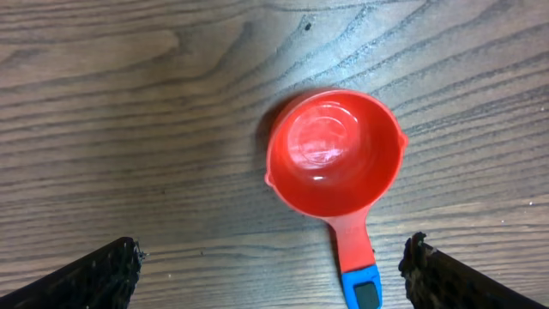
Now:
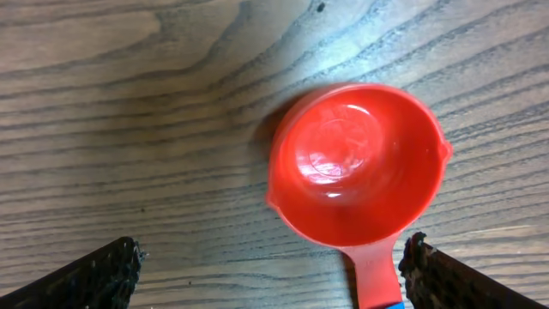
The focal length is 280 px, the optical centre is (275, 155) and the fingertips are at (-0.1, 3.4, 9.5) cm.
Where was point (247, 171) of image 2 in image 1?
[250, 159]
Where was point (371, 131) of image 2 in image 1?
[349, 126]
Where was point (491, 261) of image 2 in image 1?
[450, 233]
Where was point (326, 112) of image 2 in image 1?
[312, 112]
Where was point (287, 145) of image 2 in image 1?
[281, 138]
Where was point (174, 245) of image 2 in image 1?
[189, 221]
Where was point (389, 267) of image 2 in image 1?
[363, 234]
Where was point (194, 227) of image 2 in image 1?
[205, 206]
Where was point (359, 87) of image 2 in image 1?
[337, 92]
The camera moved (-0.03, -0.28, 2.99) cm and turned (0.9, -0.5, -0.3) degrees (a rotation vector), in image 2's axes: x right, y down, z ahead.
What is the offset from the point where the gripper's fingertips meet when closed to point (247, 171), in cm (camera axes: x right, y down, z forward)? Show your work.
Match in image 1: (250, 159)
Lens distortion: small
Without the rotation = (250, 159) rotated by (-0.9, 0.5, 0.3) degrees = (252, 163)
Shift in y = 163 - 171 = -8 px, too small to triangulate
Depth by eye ≈ 13.3 cm
Right of the camera = (x - centre x) * depth / focal length = (247 - 275) * 13.3 / 280 = -1.3 cm
Down from the camera = (y - centre y) * depth / focal length = (171 - 155) * 13.3 / 280 = 0.8 cm
Offset = (right, down, depth) - fingertips = (-1.3, 0.8, 13.3) - (-0.1, 3.4, 9.5) = (-1.2, -2.6, 3.8) cm
Between the fingers? no
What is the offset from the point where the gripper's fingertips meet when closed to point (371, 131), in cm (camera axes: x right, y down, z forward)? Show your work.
Match in image 1: (349, 126)
Lens distortion: small
Without the rotation = (349, 126) rotated by (-0.9, 0.5, 0.3) degrees = (352, 131)
Shift in x = 352 - 371 = -19 px
Pixels from centre = 352 - 275 = 77 px
Depth = (focal length * move right - pixels from centre * move ahead) / shift = (280 * (-0.03) - 77 * 2.99) / (-19) = (-8.4 - 230.23) / (-19) = -238.63 / (-19) = 12.6 cm
Right of the camera = (x - centre x) * depth / focal length = (371 - 275) * 12.6 / 280 = 4.3 cm
Down from the camera = (y - centre y) * depth / focal length = (131 - 155) * 12.6 / 280 = -1.1 cm
Offset = (right, down, depth) - fingertips = (4.3, -1.1, 12.6) - (-0.1, 3.4, 9.5) = (4.4, -4.5, 3.1) cm
Between the fingers? no
